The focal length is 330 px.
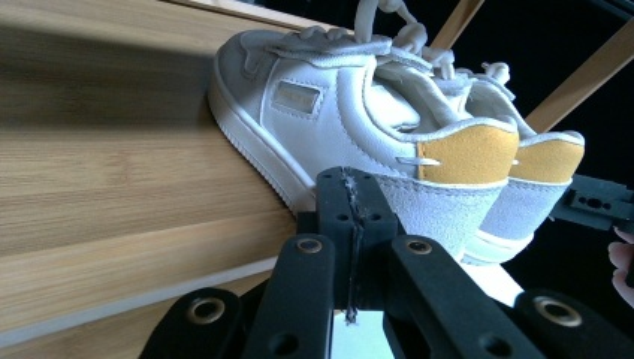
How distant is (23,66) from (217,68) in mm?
80

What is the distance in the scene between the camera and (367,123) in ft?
0.396

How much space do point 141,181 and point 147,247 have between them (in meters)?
0.030

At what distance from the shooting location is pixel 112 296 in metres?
0.095

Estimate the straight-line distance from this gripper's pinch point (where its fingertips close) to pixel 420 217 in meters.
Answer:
0.030

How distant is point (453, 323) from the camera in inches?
2.04

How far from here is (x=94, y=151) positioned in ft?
0.408

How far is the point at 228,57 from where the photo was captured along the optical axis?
0.161 metres

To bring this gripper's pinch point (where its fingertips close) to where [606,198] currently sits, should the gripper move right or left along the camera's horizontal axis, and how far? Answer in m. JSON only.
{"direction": "right", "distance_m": 0.134}

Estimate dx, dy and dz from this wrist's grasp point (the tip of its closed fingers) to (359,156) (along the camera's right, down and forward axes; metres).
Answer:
(0.006, -0.016, 0.009)

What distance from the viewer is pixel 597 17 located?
2.543 feet

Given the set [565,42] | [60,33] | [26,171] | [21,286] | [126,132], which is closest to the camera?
[21,286]

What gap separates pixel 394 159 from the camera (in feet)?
0.377

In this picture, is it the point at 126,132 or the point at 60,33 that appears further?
the point at 60,33

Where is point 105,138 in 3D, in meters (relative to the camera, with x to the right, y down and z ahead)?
(-0.086, -0.017, 0.131)

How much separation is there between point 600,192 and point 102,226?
0.721ft

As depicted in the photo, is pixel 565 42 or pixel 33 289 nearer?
pixel 33 289

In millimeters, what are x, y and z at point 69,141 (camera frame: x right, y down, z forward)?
(-95, -15, 123)

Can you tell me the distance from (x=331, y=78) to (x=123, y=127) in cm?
9.1

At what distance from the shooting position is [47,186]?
10.8cm

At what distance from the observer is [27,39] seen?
0.148 m

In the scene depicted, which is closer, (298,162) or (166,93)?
(298,162)

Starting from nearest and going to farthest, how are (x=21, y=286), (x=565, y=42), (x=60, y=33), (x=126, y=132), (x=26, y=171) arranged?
(x=21, y=286) → (x=26, y=171) → (x=126, y=132) → (x=60, y=33) → (x=565, y=42)

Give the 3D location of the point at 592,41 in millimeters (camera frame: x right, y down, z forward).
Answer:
(681, -343, 797)

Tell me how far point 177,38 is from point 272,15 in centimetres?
11.1

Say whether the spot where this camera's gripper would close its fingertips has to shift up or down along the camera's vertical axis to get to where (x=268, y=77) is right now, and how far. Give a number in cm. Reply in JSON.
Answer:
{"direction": "up", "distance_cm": 5.3}

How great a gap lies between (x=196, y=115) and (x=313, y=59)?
6.9 centimetres
